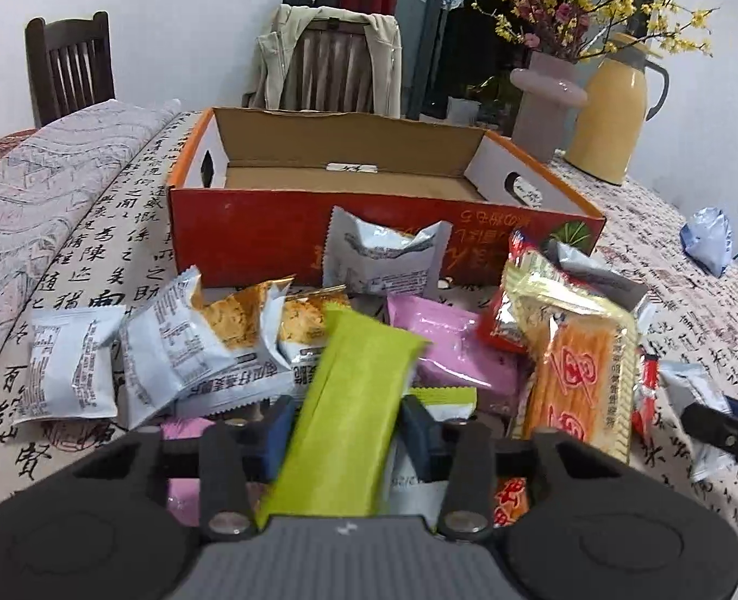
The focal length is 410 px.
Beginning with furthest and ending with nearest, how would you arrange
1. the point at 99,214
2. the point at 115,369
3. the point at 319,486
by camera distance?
the point at 99,214 > the point at 115,369 > the point at 319,486

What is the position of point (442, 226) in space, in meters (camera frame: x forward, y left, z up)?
(0.236, -0.044, 0.044)

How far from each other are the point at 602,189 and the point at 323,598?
791 millimetres

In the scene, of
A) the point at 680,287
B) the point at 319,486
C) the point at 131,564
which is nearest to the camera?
the point at 131,564

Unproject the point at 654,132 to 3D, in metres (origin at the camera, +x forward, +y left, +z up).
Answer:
(2.207, -2.070, 1.199)

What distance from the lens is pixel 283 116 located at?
39.9 centimetres

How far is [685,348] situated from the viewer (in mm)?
297

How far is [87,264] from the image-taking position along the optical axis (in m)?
0.252

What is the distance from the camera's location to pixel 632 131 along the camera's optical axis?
64.1 centimetres

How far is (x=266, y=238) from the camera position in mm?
237

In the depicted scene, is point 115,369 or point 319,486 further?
point 115,369

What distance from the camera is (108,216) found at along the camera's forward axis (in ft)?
1.019

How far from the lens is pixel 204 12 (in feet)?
4.552

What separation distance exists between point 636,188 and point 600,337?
31.00 inches

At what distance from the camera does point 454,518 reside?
2.48 inches

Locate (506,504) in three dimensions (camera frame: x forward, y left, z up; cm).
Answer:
(14.7, -5.8, -8.5)

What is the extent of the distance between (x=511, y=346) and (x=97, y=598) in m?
0.217

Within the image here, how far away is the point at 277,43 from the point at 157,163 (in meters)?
1.042

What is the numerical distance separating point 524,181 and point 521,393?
290 millimetres

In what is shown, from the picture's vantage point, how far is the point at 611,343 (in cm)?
19.8

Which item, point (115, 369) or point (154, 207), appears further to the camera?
point (154, 207)

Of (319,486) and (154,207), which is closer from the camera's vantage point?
(319,486)

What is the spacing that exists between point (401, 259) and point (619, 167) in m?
0.714
